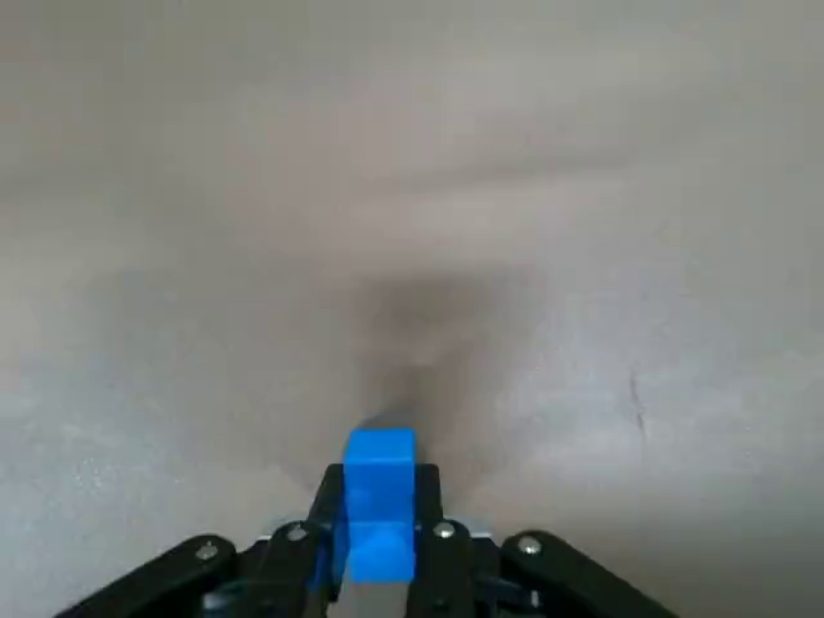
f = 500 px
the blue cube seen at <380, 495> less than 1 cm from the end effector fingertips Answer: nope
